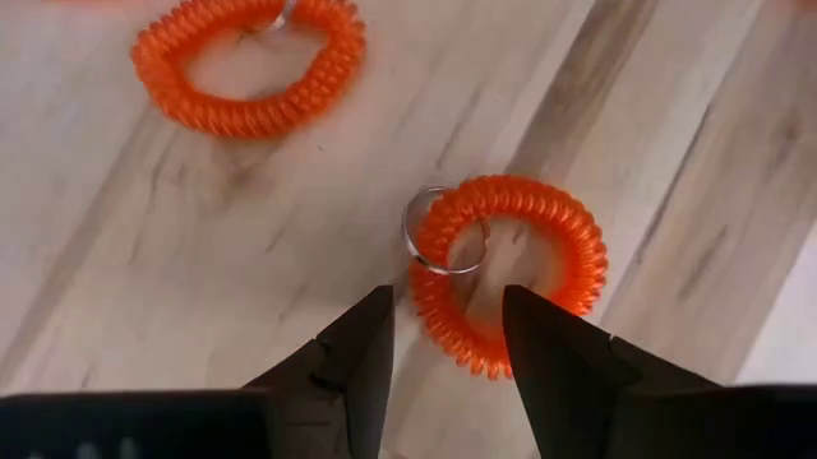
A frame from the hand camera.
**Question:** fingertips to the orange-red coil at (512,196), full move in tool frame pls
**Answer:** right 15 millimetres; up 25 millimetres; forward 12 millimetres

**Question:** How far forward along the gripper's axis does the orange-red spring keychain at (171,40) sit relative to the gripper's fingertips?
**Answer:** 21 millimetres

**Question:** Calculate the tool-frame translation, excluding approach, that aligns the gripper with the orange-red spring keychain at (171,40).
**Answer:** left 74 millimetres; up 64 millimetres

